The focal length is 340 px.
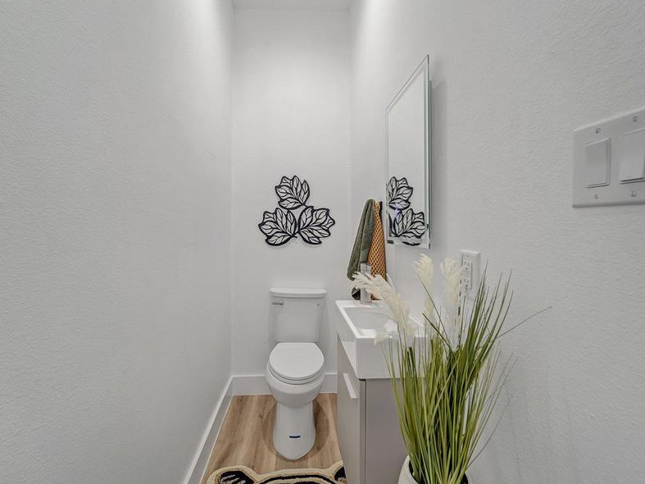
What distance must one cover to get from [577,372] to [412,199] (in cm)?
86

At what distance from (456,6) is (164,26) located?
1012 mm

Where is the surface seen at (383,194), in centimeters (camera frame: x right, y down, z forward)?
(32, -25, 179)

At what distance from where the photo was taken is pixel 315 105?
2.56 m

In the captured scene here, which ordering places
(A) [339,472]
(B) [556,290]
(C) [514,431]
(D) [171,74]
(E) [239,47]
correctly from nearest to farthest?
(B) [556,290]
(C) [514,431]
(D) [171,74]
(A) [339,472]
(E) [239,47]

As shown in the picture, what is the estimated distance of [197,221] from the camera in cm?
165

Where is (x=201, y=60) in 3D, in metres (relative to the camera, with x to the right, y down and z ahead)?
(-0.61, -0.92, 1.72)

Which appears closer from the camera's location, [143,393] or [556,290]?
[556,290]

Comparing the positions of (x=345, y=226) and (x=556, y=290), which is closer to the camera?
(x=556, y=290)

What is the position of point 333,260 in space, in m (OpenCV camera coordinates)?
(0.09, 0.14, 2.54)

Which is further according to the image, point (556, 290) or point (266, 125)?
point (266, 125)

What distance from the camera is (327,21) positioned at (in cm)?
257

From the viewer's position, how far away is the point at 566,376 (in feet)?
2.02

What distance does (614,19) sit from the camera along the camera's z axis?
0.52 meters

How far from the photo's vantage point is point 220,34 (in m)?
2.10

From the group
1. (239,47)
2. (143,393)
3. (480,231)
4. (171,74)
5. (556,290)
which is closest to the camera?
(556,290)

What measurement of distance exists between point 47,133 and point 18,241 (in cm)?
23

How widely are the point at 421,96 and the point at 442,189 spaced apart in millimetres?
362

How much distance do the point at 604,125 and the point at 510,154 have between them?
247mm

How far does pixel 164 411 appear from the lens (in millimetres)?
1224

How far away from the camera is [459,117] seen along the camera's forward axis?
3.34ft

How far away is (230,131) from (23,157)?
1.95 meters

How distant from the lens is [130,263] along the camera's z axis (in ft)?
3.29
